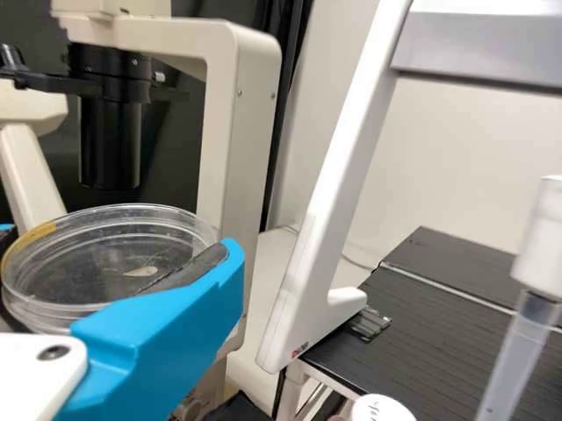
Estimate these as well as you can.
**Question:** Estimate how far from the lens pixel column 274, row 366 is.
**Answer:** 29.0 centimeters

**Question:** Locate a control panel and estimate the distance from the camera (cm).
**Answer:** no control panel in this image

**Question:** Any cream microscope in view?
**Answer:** yes

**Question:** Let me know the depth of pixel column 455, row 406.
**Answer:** 29.1 centimeters

